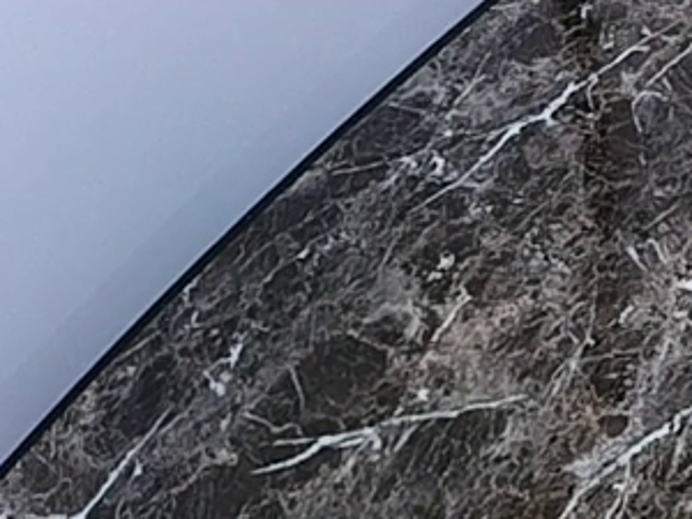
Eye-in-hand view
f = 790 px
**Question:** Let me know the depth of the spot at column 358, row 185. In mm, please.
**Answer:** Estimated at 627 mm.

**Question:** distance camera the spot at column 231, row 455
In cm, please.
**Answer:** That's 48.3 cm.

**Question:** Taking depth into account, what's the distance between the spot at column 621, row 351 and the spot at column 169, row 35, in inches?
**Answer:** Around 15.0 in.

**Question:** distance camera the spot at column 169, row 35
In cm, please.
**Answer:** Roughly 55.8 cm from the viewpoint.

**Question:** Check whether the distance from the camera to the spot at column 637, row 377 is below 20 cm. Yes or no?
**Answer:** no

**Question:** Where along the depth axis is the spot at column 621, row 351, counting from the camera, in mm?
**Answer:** That's 453 mm.

